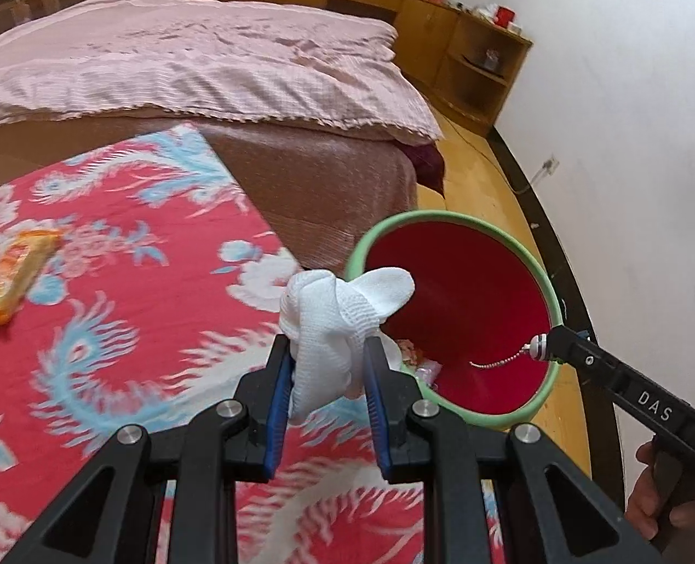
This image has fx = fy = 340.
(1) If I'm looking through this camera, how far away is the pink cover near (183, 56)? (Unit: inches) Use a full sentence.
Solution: The camera sees the pink cover near (183, 56) at a depth of 24.2 inches.
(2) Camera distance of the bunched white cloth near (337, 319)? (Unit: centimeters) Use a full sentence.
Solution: The estimated depth of the bunched white cloth near (337, 319) from the camera is 10.8 centimeters.
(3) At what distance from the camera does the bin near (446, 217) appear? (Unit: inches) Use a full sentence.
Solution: The range from the camera to the bin near (446, 217) is 14.4 inches.
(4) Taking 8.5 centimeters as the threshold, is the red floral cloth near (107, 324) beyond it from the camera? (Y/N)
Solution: Y
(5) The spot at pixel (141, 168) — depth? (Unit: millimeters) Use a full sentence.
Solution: The estimated depth of the spot at pixel (141, 168) from the camera is 282 millimeters.
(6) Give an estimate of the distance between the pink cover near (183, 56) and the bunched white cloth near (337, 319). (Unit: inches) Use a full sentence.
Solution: A string stretched from the pink cover near (183, 56) to the bunched white cloth near (337, 319) would measure 33.5 inches.
